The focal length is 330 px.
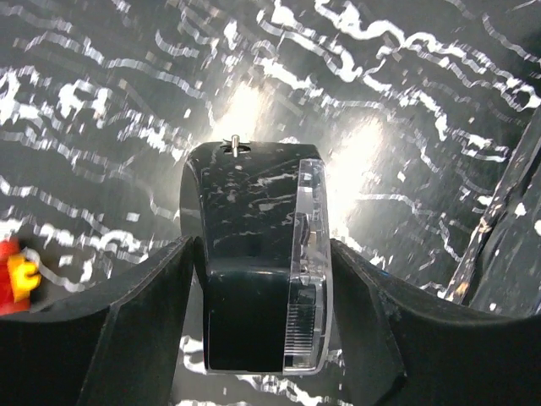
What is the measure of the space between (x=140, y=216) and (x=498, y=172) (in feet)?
1.100

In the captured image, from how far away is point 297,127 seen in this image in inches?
11.73

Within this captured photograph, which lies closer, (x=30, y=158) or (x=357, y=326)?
(x=357, y=326)

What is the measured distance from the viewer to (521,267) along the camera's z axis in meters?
0.319

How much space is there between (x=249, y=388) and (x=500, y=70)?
1.243 ft

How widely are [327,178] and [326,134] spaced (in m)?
0.040

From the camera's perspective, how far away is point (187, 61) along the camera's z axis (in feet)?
0.950

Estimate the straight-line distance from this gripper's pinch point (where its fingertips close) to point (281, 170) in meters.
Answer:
0.036

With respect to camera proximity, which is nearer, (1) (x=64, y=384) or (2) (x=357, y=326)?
(1) (x=64, y=384)

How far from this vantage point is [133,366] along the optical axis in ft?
0.268

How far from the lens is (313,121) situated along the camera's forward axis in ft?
0.980

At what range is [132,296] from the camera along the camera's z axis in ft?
0.267

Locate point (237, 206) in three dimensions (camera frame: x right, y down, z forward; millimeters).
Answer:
(-11, 0, 133)

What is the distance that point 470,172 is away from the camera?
311mm

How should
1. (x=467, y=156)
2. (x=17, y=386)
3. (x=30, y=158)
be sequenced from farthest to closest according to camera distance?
(x=467, y=156)
(x=30, y=158)
(x=17, y=386)

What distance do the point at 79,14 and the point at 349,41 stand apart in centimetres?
23.8

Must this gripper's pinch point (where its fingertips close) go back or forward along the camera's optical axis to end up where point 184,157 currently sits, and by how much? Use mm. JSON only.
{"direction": "forward", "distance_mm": 142}

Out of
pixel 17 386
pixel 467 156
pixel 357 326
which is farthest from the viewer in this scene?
pixel 467 156

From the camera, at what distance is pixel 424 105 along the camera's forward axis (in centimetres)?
30.6

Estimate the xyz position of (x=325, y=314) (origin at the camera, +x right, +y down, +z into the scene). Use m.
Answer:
(0.022, 0.039, 0.117)

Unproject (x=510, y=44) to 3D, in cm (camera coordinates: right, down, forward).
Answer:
(23.4, -15.3, 31.1)

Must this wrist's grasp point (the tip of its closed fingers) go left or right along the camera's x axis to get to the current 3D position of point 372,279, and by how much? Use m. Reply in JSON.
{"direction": "right", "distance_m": 0.033}

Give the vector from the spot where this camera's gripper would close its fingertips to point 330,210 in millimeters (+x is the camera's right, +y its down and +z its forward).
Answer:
(63, -14, 153)

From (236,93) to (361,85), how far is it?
0.114 m

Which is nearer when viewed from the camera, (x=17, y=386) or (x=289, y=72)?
(x=17, y=386)

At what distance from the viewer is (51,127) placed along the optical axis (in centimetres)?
28.2

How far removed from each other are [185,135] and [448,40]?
259mm
